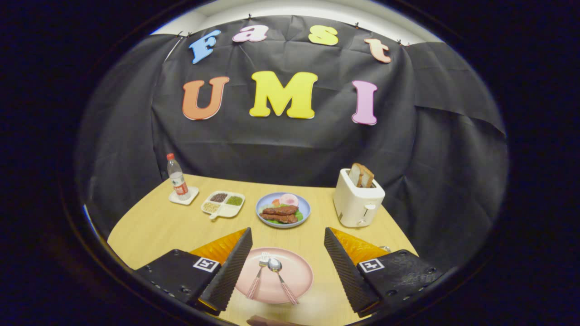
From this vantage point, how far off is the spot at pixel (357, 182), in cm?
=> It's roughly 48.3 cm from the lens.
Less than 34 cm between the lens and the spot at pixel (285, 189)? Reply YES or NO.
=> NO
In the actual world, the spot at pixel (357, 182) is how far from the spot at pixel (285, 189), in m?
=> Roughly 0.344 m.
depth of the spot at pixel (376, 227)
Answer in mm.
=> Approximately 448 mm.
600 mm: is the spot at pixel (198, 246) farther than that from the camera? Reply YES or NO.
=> NO
